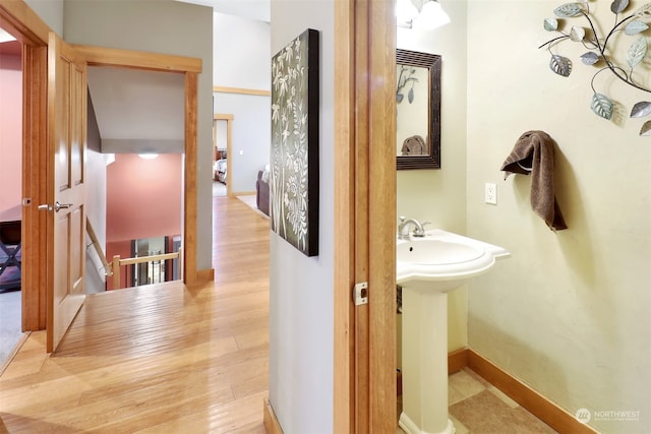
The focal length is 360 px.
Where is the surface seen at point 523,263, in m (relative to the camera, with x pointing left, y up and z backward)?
(-1.02, -0.24, -1.85)

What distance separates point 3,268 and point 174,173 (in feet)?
9.64

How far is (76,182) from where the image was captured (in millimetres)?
2555

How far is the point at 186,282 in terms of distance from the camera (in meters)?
3.33

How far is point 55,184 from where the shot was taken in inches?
80.7

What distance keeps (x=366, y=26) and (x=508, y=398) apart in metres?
1.98

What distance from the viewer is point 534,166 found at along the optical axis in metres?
1.65

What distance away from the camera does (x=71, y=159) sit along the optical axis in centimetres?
239

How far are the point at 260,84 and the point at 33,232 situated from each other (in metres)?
6.72

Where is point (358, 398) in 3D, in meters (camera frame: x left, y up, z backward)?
(-0.08, -0.44, -0.88)

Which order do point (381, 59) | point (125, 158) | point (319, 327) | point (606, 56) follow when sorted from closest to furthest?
point (381, 59)
point (319, 327)
point (606, 56)
point (125, 158)

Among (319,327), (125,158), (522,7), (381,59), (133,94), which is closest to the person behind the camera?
(381,59)

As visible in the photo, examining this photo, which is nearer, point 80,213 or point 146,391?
point 146,391

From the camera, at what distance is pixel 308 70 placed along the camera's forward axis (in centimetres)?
100

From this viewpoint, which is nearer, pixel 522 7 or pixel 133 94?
pixel 522 7

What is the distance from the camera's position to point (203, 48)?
3168 mm

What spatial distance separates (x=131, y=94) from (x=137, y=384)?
114 inches

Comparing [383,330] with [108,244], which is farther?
[108,244]

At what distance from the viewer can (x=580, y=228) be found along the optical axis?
5.19 ft

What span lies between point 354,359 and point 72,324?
8.21 feet

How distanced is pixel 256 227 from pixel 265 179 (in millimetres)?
916

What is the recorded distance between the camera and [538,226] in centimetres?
176

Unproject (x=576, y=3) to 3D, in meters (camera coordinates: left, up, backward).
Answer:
(-1.03, 0.88, -1.49)
